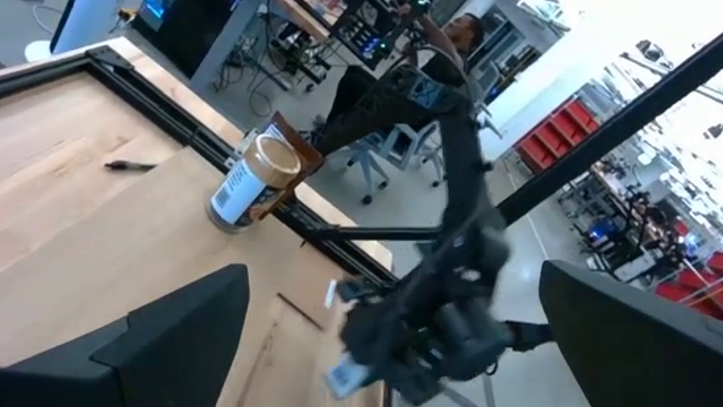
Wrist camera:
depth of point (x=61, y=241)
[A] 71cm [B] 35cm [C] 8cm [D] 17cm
[B]
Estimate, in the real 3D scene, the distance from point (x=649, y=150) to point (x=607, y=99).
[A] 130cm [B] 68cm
[B]
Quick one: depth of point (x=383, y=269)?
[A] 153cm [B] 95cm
[B]
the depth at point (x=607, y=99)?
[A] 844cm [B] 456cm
[B]
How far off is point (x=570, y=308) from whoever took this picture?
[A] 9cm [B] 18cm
[A]
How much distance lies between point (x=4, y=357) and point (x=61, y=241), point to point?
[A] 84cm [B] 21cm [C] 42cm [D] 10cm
[D]
